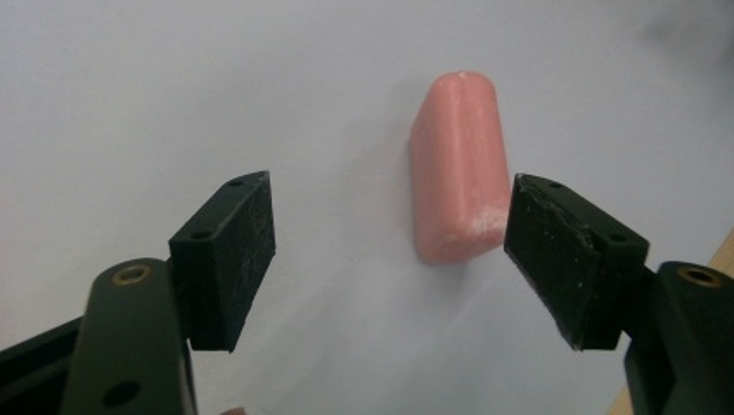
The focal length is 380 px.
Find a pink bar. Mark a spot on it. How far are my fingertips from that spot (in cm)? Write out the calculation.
Where the fingertips would meet: pixel (401, 229), depth ≈ 11.2 cm
Pink bar: pixel (457, 173), depth ≈ 14.6 cm
Forward = object depth − fingertip depth = 14.6 − 11.2 = 3.4 cm
Right of the fingertips ≈ 2.5 cm
Down from the fingertips ≈ -2.0 cm
Total distance = √(forward² + right² + down²) = √(3.4² + 2.5² + (-2.0)²) = 4.7 cm
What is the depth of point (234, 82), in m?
0.207
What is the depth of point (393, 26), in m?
0.231
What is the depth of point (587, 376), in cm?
17.5
